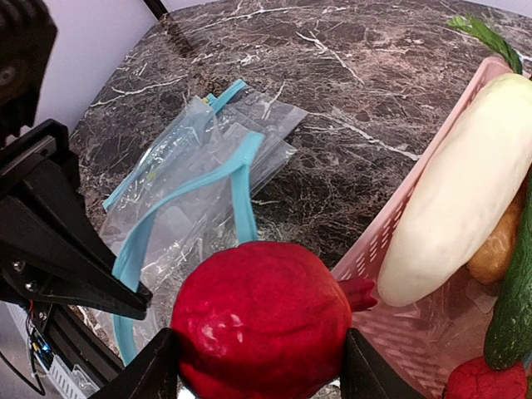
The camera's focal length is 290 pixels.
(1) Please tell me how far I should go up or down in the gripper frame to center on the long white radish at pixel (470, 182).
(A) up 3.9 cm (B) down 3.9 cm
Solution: (A)
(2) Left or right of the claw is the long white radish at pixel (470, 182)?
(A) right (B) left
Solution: (A)
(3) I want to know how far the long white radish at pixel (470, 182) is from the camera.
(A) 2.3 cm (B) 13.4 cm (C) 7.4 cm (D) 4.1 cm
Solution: (B)
